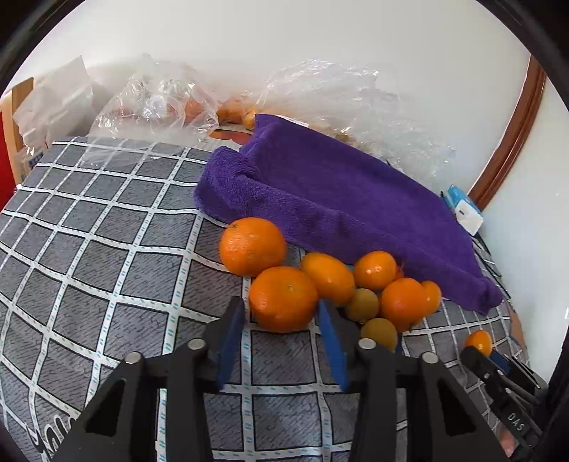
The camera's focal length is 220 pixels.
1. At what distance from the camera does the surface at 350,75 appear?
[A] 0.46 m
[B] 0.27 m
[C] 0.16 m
B
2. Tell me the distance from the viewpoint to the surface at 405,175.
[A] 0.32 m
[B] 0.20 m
A
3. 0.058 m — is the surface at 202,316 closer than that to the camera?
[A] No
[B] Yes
A
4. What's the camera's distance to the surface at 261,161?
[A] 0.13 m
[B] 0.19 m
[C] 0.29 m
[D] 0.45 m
B
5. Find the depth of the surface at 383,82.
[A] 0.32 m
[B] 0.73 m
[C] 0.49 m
A
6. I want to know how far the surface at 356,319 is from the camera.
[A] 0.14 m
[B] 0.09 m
A
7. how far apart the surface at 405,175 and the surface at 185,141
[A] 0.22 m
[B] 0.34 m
B
